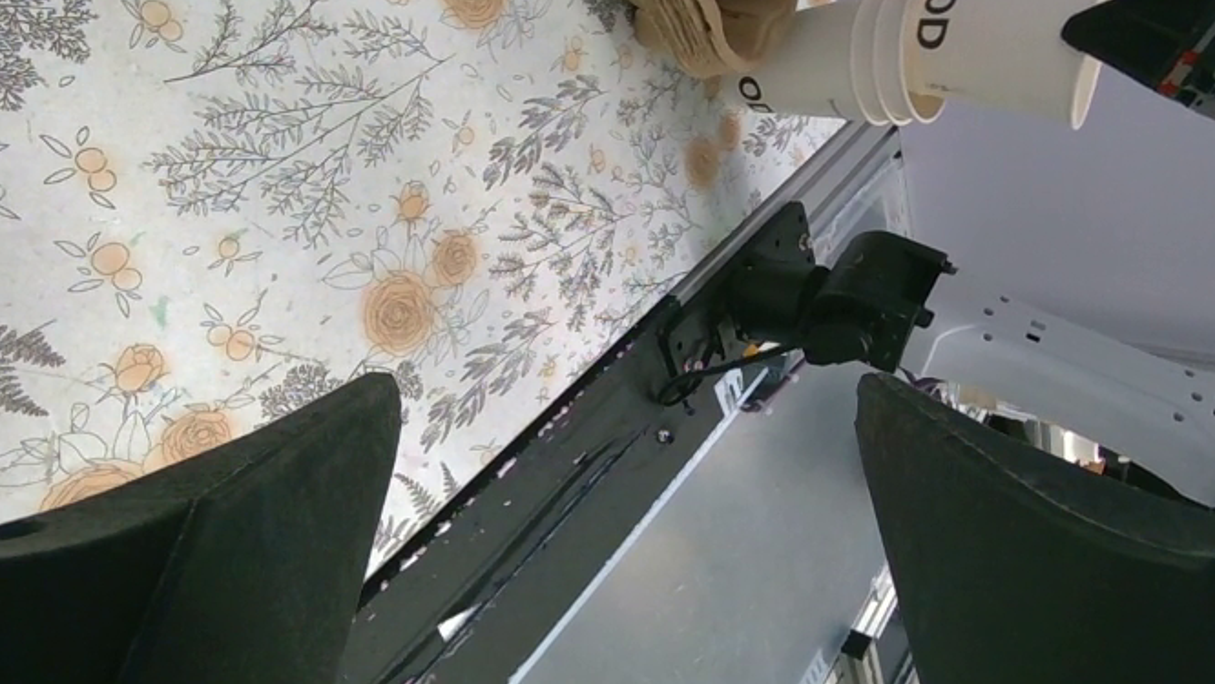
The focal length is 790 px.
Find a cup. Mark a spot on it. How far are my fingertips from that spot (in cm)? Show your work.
Where the fingertips would meet: at (630, 379), depth ≈ 14.9 cm
Cup: at (989, 57), depth ≈ 45.1 cm
Forward = object depth - fingertip depth = 45.1 - 14.9 = 30.2 cm
Right of the fingertips ≈ 20.3 cm
Down from the fingertips ≈ -14.8 cm
Total distance = √(forward² + right² + down²) = √(30.2² + 20.3² + (-14.8)²) = 39.3 cm
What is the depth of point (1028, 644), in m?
0.085
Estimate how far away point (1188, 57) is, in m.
0.344
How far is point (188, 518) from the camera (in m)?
0.079
